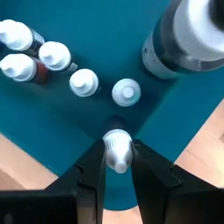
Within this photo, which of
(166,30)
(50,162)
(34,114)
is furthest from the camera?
(34,114)

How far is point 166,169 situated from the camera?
72 mm

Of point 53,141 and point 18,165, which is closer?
point 53,141

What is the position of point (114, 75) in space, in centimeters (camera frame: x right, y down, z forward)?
(0.2, -2.9, 16.1)

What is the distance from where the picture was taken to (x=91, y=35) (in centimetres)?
15.9

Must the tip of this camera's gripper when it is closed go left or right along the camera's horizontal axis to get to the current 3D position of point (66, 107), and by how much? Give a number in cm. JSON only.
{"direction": "left", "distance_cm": 4.1}

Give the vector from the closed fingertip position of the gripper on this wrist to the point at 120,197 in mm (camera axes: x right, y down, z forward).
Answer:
(1, 28, 2)

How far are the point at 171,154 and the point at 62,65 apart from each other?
0.09m

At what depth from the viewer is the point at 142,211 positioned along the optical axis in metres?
0.08

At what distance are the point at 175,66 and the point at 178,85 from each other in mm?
62

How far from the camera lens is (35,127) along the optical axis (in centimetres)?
13.2

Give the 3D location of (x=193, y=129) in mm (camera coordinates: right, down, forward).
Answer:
(45, 10, 114)

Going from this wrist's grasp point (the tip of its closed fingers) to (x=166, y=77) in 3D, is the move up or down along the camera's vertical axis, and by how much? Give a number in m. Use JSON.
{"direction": "up", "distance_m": 0.041}

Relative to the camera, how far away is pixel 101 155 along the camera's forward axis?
83mm

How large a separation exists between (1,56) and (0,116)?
0.221ft

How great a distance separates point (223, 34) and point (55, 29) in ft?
0.42

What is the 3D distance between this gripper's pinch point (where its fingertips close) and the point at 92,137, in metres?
0.06

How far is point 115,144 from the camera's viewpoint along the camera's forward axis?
0.10 m

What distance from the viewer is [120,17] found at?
158 millimetres

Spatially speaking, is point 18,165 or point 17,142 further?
point 18,165

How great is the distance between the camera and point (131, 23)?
158mm

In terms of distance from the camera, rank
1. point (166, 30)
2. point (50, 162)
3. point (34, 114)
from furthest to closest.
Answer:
point (34, 114), point (50, 162), point (166, 30)

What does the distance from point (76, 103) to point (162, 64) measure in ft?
0.26

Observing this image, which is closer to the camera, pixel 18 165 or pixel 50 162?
pixel 50 162

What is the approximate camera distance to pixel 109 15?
0.518 feet

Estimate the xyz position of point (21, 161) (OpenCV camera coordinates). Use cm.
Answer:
(-7.9, 4.3, 17.0)

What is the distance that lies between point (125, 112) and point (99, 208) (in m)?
0.10
